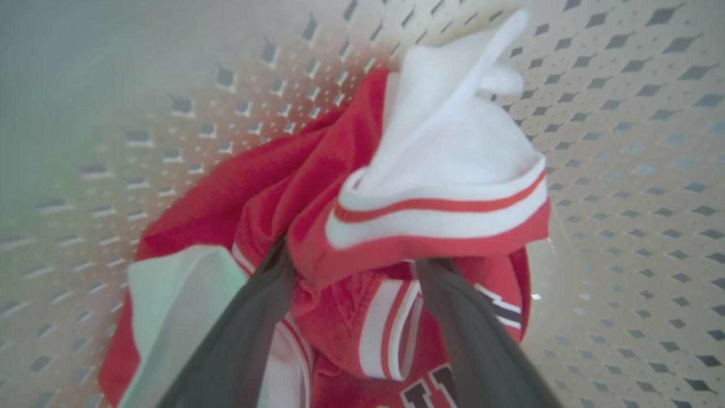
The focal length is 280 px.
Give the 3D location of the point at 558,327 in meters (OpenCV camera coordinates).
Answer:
(0.119, 0.079, 0.162)

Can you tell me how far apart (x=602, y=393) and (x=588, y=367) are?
0.52 inches

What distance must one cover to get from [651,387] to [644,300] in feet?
0.124

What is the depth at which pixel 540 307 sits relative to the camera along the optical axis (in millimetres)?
175

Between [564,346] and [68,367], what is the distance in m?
0.256

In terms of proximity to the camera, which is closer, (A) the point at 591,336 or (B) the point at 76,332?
(B) the point at 76,332

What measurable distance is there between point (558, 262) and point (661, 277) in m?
0.050

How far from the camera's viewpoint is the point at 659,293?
4.53 inches

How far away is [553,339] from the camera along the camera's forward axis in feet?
0.530

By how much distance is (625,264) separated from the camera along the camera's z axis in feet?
0.413

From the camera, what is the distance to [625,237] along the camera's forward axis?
0.396 ft

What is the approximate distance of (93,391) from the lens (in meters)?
0.132

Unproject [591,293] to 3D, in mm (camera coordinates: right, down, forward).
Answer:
(127, 54, 148)

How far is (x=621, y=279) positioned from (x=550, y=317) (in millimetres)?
52

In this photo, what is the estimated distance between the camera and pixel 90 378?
130 mm

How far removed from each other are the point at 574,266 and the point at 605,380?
0.186 ft

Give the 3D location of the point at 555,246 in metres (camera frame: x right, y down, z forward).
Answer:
(0.112, 0.029, 0.156)

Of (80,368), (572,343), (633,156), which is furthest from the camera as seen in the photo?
(572,343)

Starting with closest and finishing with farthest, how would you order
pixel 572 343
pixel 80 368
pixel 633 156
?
pixel 633 156 < pixel 80 368 < pixel 572 343

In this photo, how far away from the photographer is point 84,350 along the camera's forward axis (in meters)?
0.126

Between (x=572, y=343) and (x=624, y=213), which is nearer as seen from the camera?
(x=624, y=213)

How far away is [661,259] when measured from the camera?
0.111 meters
